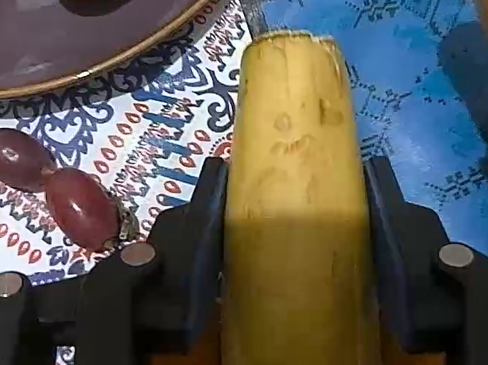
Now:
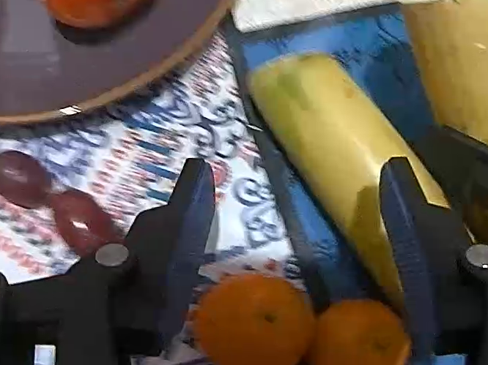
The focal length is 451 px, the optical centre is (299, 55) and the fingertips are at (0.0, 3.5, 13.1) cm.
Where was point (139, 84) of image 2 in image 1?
[145, 49]
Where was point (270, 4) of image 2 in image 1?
out of view
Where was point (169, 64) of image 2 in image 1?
[179, 27]
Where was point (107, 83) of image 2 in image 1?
[110, 50]
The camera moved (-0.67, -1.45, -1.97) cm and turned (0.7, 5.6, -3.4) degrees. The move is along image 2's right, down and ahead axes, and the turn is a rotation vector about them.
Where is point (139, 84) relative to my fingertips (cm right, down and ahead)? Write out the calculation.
Match in image 1: (145, 49)
Lens distortion: small
With the camera's turn undone = (145, 49) rotated by (-0.7, -5.6, 3.4) degrees = (94, 44)
Parallax in x = 94 - 139 = -45 px
Pixels from centre = 94 - 299 = -205 px
Depth = (focal length * move right - pixels from centre * move ahead) / parallax = (451 * (-0.67) - (-205) * (-1.97)) / (-45) = (-302.17 - 403.85) / (-45) = -706.02 / (-45) = 15.7 cm
Right of the camera ~ -5.8 cm
Down from the camera ~ 1.1 cm
From the fingertips = (right, down, depth) - fingertips = (-5.8, 1.1, 15.7) - (0.0, 3.5, 13.1) = (-5.8, -2.4, 2.6) cm
Between the fingers? no
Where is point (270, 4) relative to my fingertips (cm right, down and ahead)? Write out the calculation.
Match in image 1: out of view, so can't triangulate
Estimated depth ~ 20.3 cm
Right of the camera = (x - centre x) * depth / focal length = (270 - 299) * 20.3 / 451 = -1.3 cm
Down from the camera = (y - centre y) * depth / focal length = (4 - 55) * 20.3 / 451 = -2.3 cm
From the fingertips = (right, down, depth) - fingertips = (-1.3, -2.3, 20.3) - (0.0, 3.5, 13.1) = (-1.3, -5.8, 7.2) cm
Between the fingers? no
